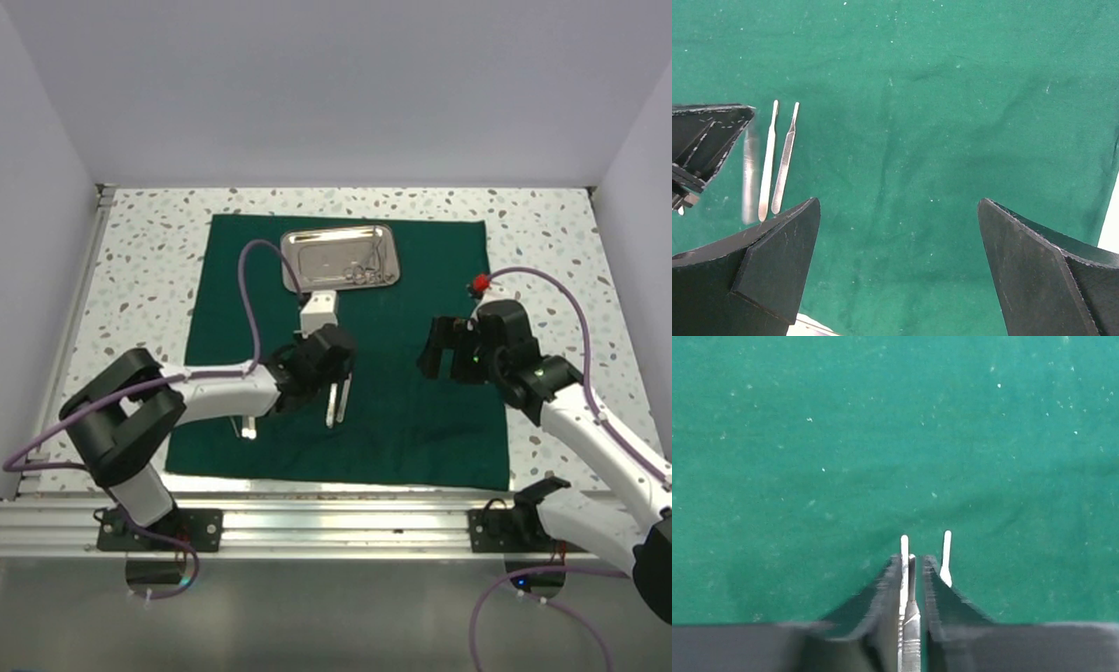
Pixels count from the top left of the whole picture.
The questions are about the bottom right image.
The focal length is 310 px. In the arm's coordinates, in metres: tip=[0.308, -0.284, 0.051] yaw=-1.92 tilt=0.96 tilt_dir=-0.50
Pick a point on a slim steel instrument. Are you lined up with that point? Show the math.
Slim steel instrument: pixel (910, 636)
Spot straight below the gripper: (903, 558)
Error right in the picture: about 0.004 m
Error up in the picture: about -0.042 m
Picture right, in the arm's axes = (cos(yaw), sin(yaw)) = (cos(-1.92), sin(-1.92)) = (-0.342, -0.940)
Picture up, in the arm's axes = (-sin(yaw), cos(yaw)) = (0.940, -0.342)
Move = error right * picture right + error up * picture up = 0.004 * (-0.342, -0.940) + (-0.042) * (0.940, -0.342) = (-0.041, 0.011) m
New position = tip + move = (0.308, -0.284) + (-0.041, 0.011) = (0.267, -0.273) m
Length of the move = sqrt((-0.041)^2 + 0.011^2) = 0.042 m
Lined up (within 0.02 m)? 0.042 >= 0.02, so no
